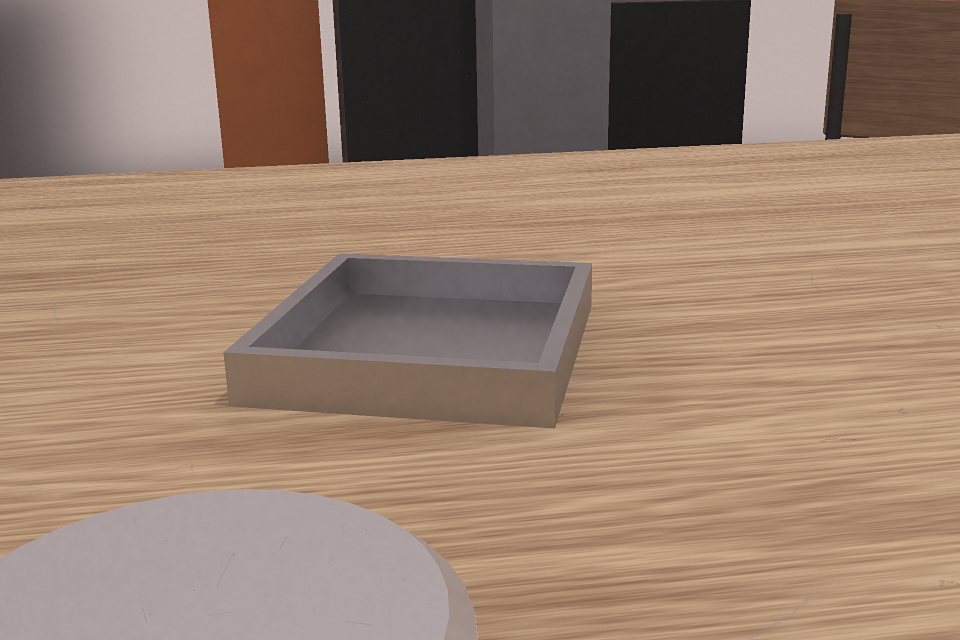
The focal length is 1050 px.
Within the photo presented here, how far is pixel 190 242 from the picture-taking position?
489 millimetres

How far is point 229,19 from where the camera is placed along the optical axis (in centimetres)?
221.4

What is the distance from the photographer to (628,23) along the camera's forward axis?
3.25 meters

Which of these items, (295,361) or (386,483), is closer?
(386,483)

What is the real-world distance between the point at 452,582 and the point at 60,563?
0.06 meters

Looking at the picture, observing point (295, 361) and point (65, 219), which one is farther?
point (65, 219)

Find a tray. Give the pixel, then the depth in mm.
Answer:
[424, 325], 366 mm

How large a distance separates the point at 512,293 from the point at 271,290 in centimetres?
9.9

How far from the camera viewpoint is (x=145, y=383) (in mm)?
329

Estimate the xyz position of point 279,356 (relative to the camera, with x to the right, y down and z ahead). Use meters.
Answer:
(-0.058, 0.010, 0.302)

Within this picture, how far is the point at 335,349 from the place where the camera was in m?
0.35

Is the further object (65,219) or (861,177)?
(861,177)

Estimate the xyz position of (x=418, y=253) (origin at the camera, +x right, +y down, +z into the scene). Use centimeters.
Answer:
(-2.7, -2.9, 46.4)

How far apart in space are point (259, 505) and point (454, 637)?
0.167 feet

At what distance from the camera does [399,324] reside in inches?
14.47

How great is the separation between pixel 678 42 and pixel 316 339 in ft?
10.30

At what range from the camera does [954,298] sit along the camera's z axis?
39.3 centimetres

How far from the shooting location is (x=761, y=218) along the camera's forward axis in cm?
51.2
